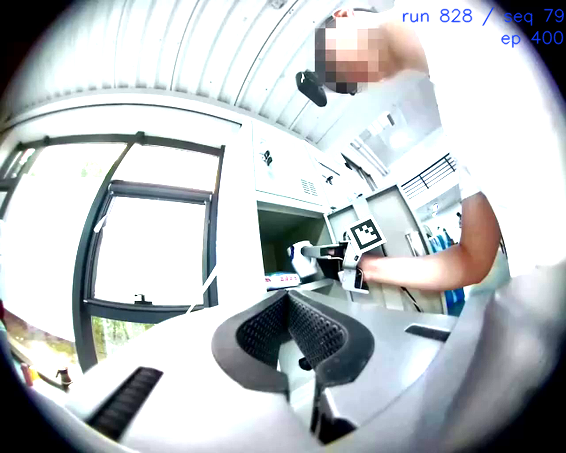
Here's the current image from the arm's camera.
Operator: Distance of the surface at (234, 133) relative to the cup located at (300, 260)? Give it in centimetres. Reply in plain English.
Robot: It comes to 135.5 centimetres.
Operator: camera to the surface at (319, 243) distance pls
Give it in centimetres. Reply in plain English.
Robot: The camera is 47.4 centimetres from the surface at (319, 243).
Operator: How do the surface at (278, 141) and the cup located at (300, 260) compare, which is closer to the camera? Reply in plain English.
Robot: Closer: the cup located at (300, 260)
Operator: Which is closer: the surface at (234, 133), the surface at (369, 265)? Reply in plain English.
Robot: The nearer one is the surface at (369, 265).
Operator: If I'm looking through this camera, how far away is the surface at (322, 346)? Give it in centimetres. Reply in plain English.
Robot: Estimated at 6.4 centimetres.
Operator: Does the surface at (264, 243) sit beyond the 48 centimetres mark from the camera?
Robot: Yes
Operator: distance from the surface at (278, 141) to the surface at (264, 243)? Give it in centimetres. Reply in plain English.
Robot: approx 50.9 centimetres
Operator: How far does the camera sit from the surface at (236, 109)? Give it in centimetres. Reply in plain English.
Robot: Around 111.2 centimetres.
